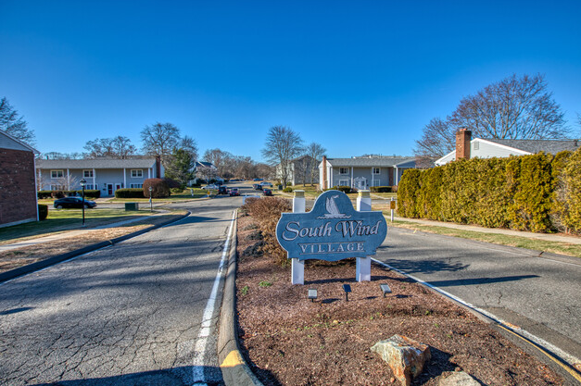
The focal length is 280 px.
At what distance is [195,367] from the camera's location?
10.0 feet

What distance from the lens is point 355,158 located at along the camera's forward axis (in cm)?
5445

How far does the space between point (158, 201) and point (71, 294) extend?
3463cm

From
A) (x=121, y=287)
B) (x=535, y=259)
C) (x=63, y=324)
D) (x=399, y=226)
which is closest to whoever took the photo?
(x=63, y=324)

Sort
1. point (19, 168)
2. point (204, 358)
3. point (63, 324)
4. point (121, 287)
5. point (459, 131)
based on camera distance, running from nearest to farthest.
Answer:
point (204, 358) → point (63, 324) → point (121, 287) → point (19, 168) → point (459, 131)

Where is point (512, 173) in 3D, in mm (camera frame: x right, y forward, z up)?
(9351, 11769, 813)

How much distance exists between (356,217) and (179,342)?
10.7 feet

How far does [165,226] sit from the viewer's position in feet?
51.6

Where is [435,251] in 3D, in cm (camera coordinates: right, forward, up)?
(434, 838, -174)

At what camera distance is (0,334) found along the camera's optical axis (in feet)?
12.5

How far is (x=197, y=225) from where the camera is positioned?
608 inches

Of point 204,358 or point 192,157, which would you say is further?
point 192,157

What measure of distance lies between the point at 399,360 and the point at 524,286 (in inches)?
173

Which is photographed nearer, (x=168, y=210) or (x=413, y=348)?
(x=413, y=348)

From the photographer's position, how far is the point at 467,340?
3140mm

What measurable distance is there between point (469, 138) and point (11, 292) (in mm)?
26188

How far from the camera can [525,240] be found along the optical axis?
9367mm

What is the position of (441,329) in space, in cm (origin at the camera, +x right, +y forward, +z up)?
(180, 335, -164)

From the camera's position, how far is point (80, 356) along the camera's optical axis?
327 centimetres

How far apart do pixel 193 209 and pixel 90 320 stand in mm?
22882

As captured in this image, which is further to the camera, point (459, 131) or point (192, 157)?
point (192, 157)

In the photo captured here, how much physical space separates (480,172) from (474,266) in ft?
27.0

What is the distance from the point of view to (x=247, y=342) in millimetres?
3310
